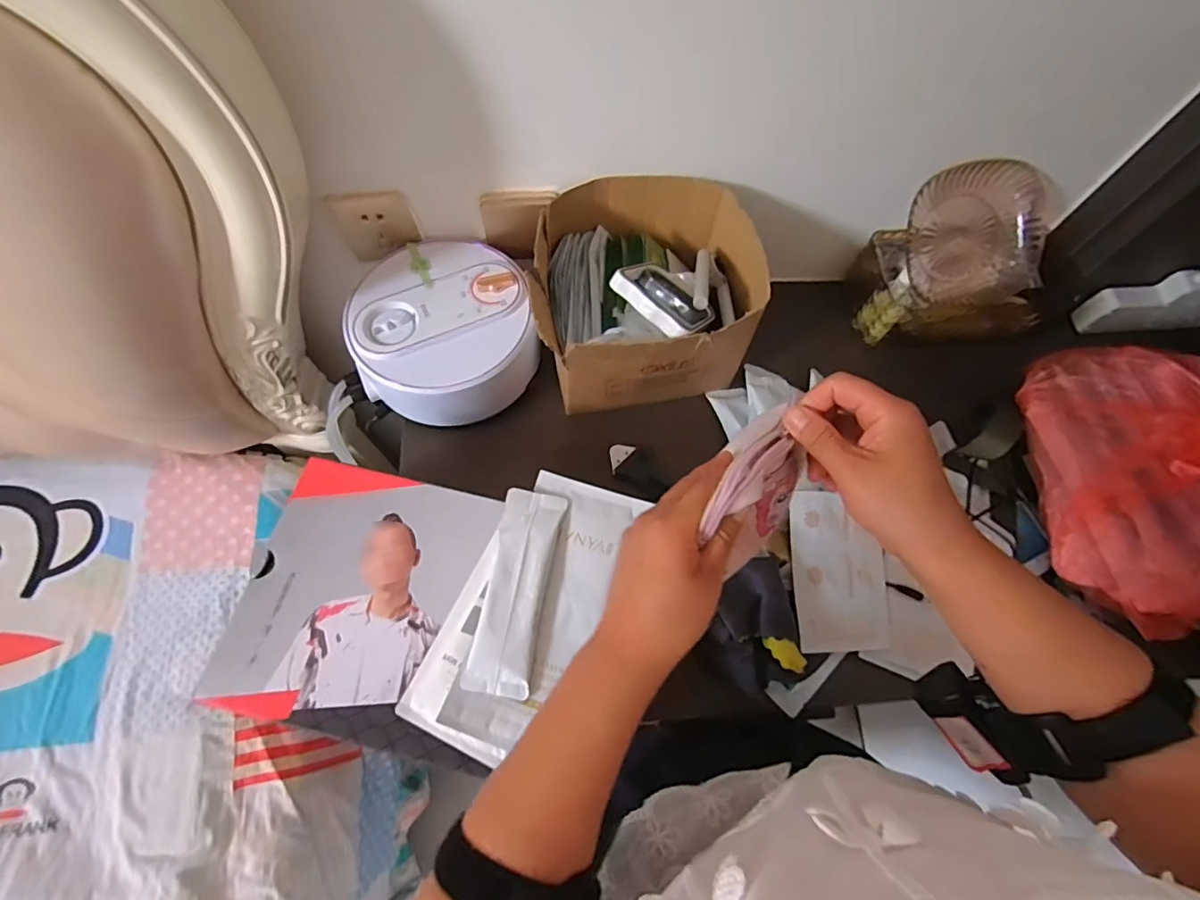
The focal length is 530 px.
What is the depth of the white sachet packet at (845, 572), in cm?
53.2
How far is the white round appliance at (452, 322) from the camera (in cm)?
58.9
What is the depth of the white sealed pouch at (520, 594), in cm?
43.2
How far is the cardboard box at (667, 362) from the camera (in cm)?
58.6
